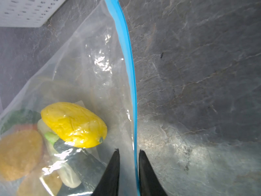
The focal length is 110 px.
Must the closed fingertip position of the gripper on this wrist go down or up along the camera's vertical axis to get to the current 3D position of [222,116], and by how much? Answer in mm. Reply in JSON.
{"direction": "up", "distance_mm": 32}

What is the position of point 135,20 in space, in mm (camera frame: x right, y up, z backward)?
(5, 81, -120)

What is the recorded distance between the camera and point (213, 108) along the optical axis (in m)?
0.10

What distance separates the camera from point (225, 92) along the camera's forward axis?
0.307 ft

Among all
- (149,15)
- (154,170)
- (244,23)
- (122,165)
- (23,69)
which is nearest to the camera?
(244,23)

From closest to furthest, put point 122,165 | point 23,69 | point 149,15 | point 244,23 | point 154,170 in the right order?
point 244,23, point 149,15, point 154,170, point 122,165, point 23,69

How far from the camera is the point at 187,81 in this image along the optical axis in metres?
0.11

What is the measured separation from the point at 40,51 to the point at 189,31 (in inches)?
11.54

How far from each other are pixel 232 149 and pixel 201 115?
1.36 inches

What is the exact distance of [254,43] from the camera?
81 millimetres

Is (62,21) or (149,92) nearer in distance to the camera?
(149,92)

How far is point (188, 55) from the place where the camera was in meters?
0.10

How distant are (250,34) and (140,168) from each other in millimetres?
120

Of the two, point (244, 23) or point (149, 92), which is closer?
point (244, 23)

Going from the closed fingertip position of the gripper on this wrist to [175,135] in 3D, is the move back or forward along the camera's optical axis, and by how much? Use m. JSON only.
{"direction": "forward", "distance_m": 0.024}

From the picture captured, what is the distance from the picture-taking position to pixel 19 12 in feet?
0.51

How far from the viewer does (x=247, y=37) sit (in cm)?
8.2

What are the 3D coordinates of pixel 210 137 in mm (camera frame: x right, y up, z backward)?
(74, -34, -105)

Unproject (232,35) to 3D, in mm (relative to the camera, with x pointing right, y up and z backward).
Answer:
(79, 46, -85)

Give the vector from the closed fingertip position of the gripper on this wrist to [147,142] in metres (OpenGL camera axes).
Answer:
(0.024, -0.004, -0.043)

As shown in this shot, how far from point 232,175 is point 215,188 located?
2.0 cm

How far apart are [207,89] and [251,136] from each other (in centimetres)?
4.6

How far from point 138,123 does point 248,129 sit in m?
0.10

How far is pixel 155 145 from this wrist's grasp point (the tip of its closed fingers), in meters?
0.05

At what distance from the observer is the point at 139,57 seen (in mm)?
125

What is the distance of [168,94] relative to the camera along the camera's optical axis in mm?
117

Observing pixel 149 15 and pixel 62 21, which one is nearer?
pixel 149 15
